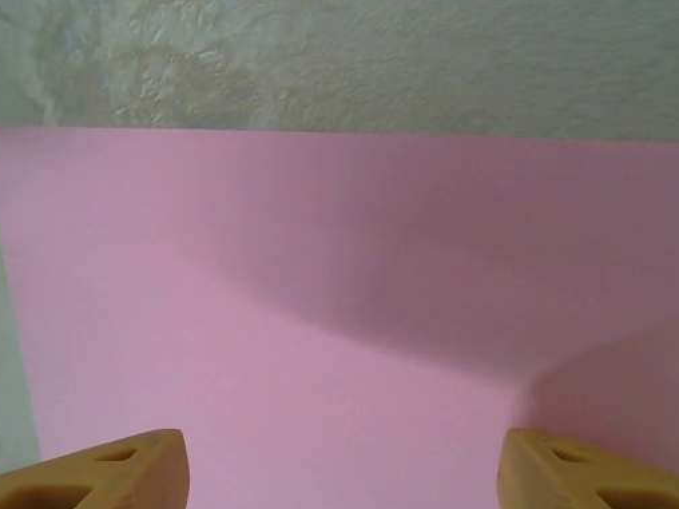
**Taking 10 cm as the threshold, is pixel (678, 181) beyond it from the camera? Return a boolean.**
False

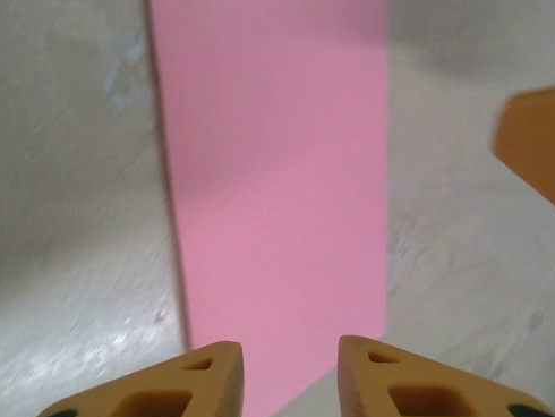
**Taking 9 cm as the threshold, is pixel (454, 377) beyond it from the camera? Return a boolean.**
False

